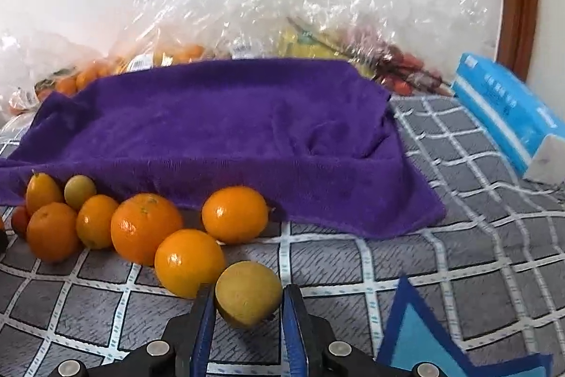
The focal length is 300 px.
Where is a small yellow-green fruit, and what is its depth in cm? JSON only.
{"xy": [248, 293], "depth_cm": 10.8}
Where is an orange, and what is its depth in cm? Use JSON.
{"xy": [190, 262], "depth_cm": 13.2}
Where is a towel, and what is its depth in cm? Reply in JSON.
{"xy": [214, 141], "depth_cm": 23.9}
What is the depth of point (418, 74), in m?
0.294
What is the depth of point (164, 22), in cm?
36.0
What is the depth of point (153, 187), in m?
0.178
